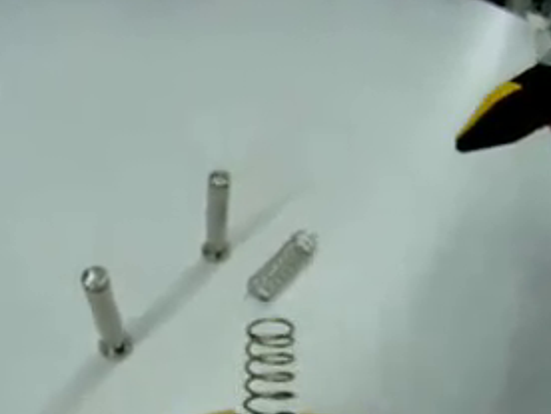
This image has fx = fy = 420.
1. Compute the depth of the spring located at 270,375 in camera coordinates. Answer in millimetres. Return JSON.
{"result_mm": 198}
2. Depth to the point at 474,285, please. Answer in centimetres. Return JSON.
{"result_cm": 26.3}
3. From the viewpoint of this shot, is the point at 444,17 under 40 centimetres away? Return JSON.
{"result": false}
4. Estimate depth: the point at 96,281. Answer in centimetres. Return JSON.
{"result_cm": 16.0}
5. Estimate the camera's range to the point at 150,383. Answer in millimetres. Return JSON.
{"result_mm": 187}
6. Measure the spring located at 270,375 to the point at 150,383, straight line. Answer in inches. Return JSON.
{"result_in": 2.3}
